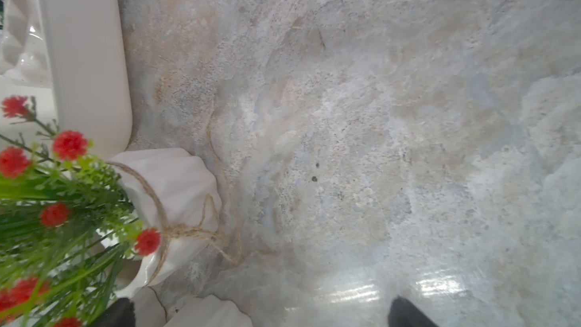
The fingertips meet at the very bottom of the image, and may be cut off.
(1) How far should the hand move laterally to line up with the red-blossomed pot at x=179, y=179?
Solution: 66mm to the left
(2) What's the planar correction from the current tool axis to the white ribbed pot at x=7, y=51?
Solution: 188mm to the left, 67mm up
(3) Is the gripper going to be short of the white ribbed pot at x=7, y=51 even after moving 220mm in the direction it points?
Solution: No
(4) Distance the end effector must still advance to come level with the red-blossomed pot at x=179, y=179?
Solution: Around 110mm
